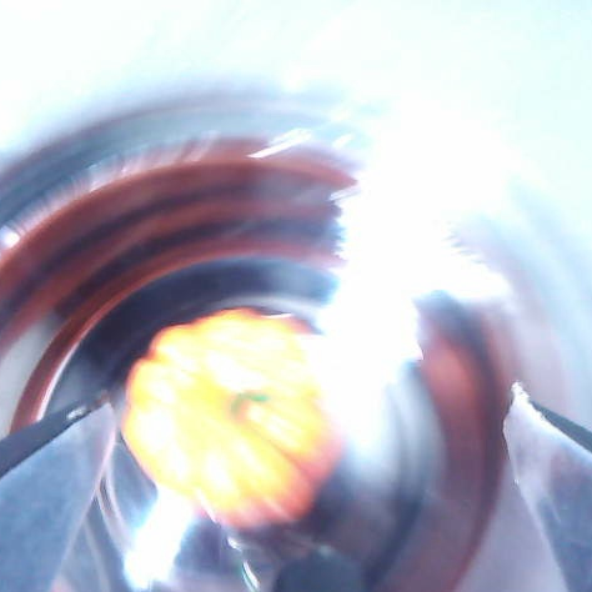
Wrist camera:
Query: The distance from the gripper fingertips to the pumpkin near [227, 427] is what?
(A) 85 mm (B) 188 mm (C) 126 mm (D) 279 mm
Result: A
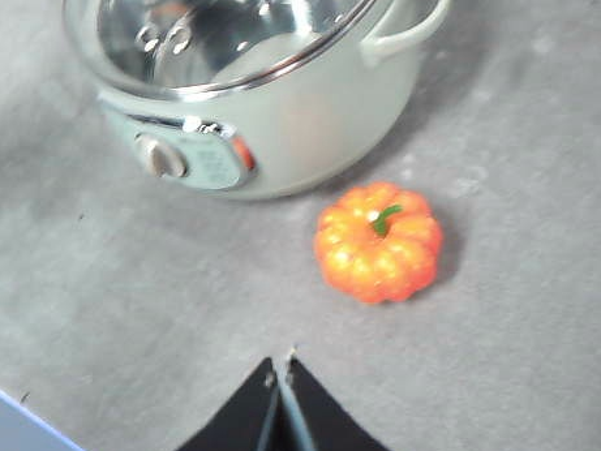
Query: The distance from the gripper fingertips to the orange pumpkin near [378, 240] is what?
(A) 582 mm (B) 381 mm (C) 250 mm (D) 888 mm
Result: C
